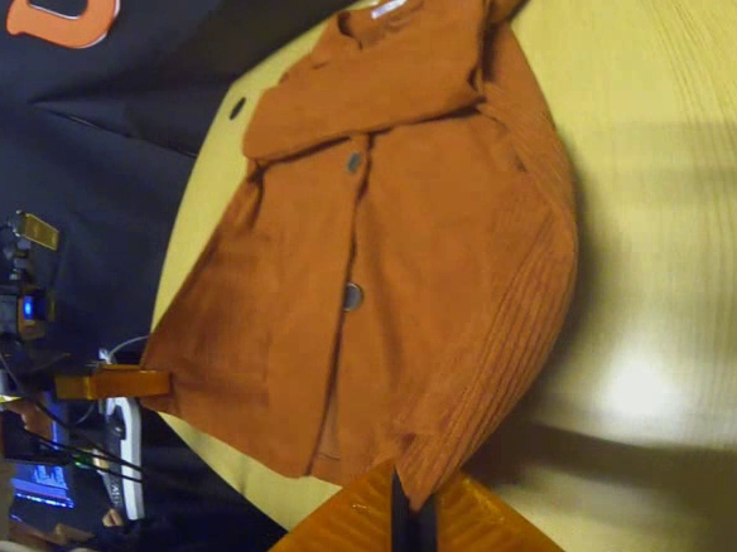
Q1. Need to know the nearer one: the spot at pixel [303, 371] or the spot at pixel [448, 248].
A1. the spot at pixel [448, 248]

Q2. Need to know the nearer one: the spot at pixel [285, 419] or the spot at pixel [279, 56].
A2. the spot at pixel [285, 419]

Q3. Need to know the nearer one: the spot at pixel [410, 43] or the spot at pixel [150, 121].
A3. the spot at pixel [410, 43]

